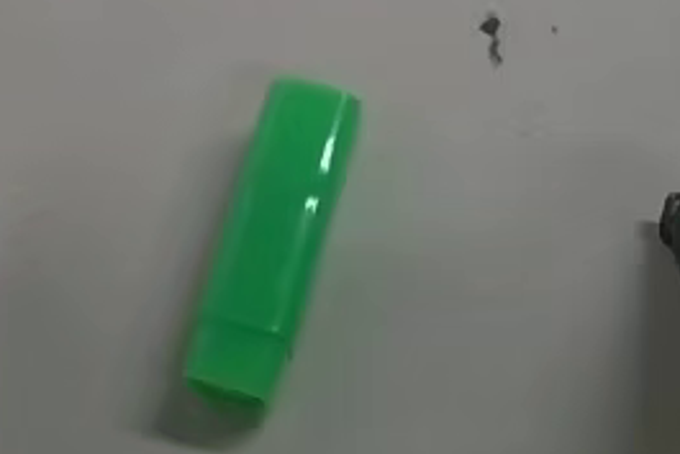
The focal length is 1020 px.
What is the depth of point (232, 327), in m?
0.10
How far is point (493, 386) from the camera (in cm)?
9.8
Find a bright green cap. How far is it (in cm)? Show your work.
Position in the image: (293, 168)
Endpoints: (221, 402), (319, 86)
Span in pixels = √((319 − 221)² + (402 − 86)²) = 331 px
Physical span ≈ 3.4 cm
Depth = focal length × physical span ÷ span in pixels = 1020 × 3.4 ÷ 331 = 10.5 cm
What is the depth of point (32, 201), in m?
0.11
